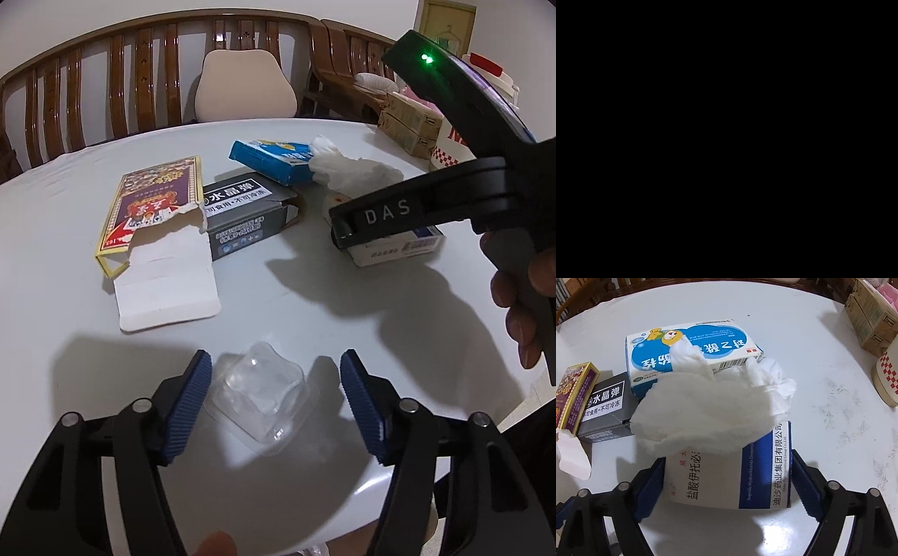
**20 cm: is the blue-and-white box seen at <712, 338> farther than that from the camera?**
no

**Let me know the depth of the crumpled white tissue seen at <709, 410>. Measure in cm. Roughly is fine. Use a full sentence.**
Looking through the camera, the crumpled white tissue seen at <709, 410> is about 8 cm away.

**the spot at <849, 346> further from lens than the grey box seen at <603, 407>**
yes

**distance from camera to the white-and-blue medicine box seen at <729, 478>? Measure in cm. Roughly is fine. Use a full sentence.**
The depth of the white-and-blue medicine box seen at <729, 478> is 9 cm.

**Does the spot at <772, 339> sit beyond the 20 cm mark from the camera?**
no

